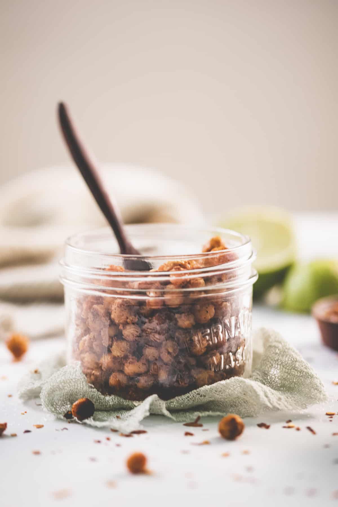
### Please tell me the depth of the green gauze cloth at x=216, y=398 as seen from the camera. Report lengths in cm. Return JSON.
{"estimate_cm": 34.1}

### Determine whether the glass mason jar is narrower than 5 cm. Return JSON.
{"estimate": false}

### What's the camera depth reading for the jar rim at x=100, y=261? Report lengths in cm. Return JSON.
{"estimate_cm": 35.7}

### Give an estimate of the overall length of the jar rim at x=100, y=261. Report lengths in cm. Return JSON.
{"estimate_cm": 8.6}

